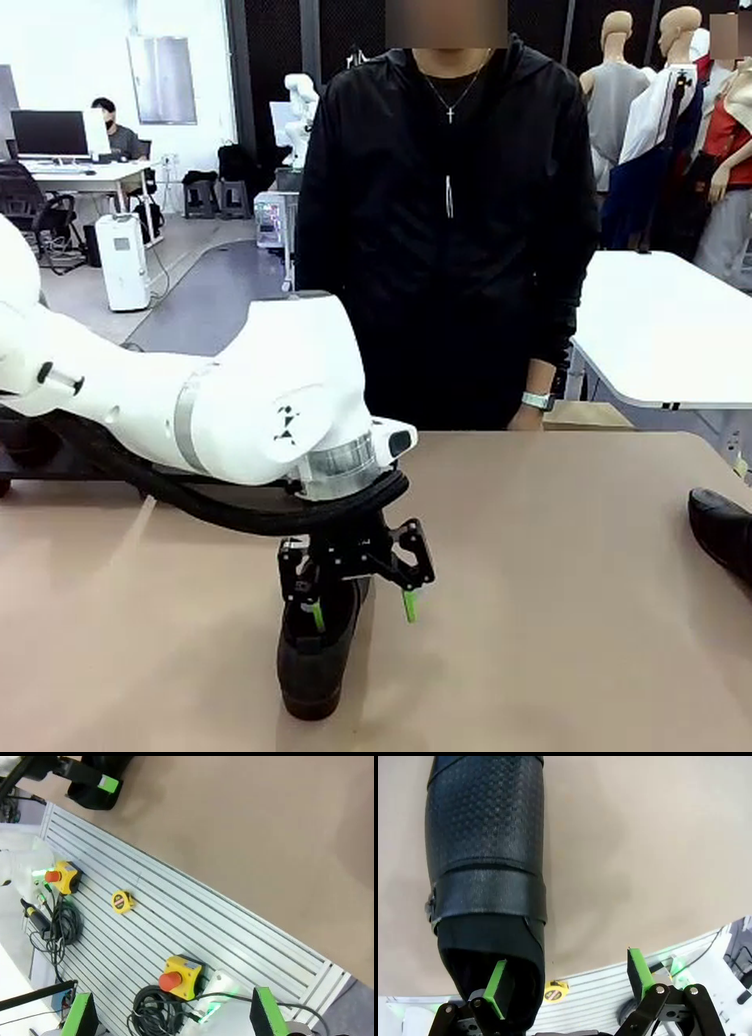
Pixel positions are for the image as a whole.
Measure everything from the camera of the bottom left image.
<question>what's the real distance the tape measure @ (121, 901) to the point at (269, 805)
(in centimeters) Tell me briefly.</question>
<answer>Taking depth into account, the tape measure @ (121, 901) and the point at (269, 805) are 47.8 cm apart.</answer>
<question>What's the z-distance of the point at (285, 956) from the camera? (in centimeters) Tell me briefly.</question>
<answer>Along the camera's viewing axis, the point at (285, 956) is 55.4 cm out.</answer>
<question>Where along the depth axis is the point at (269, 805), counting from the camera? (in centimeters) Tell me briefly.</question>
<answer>From the lens, the point at (269, 805) is about 41.8 cm away.</answer>
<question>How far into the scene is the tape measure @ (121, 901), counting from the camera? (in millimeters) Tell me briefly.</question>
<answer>The range from the camera to the tape measure @ (121, 901) is 761 mm.</answer>
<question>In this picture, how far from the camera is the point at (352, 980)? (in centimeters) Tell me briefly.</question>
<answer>The z-distance from the camera to the point at (352, 980) is 113.2 cm.</answer>
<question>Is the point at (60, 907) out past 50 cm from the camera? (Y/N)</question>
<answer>Y.</answer>
